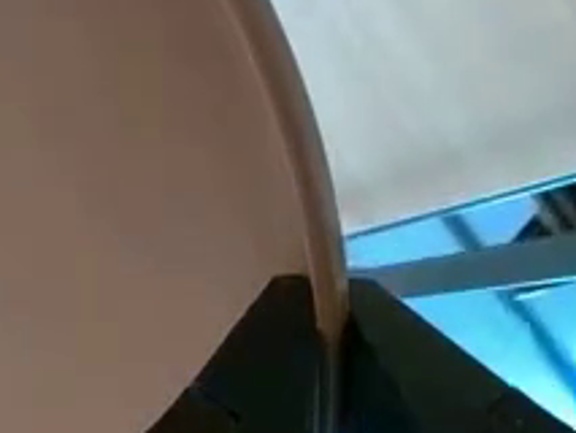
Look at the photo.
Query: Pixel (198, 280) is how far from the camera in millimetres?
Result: 115 millimeters, roughly.
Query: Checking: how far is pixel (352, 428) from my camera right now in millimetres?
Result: I'd estimate 90 millimeters.
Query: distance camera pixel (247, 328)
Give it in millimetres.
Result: 89 millimeters from the camera.
